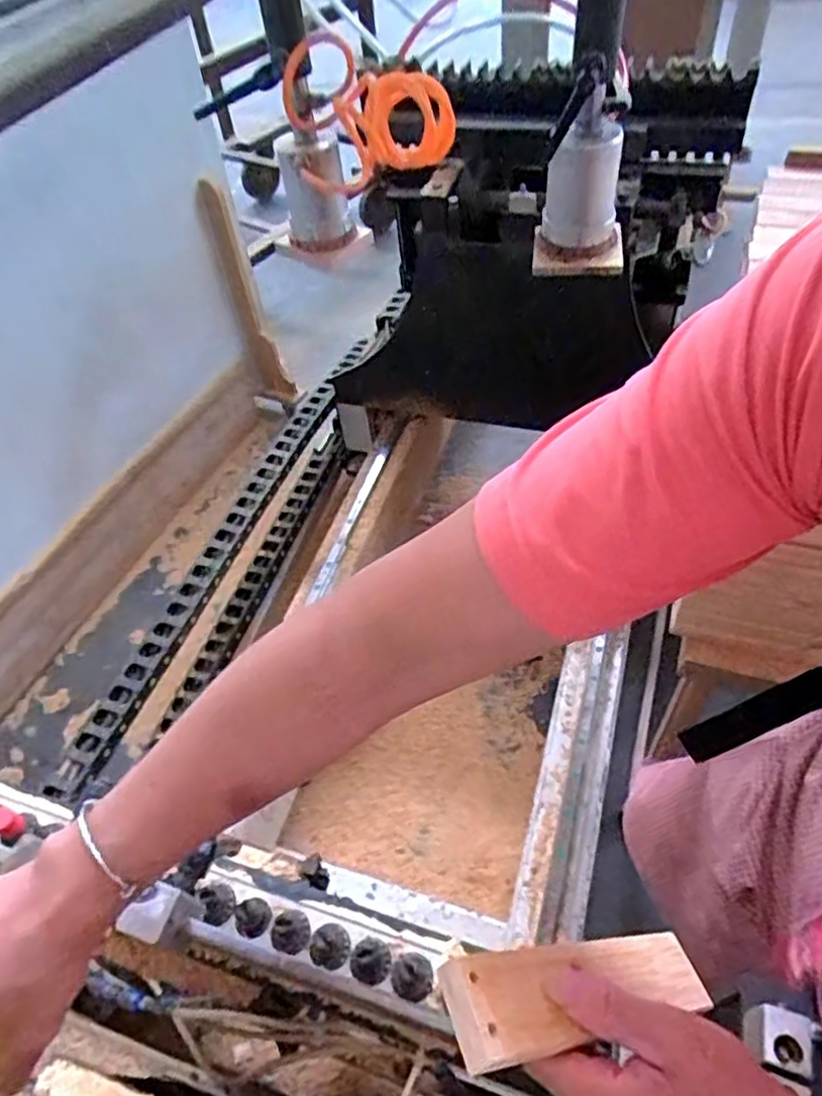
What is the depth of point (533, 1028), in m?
0.343
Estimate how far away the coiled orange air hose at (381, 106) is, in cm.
83.2
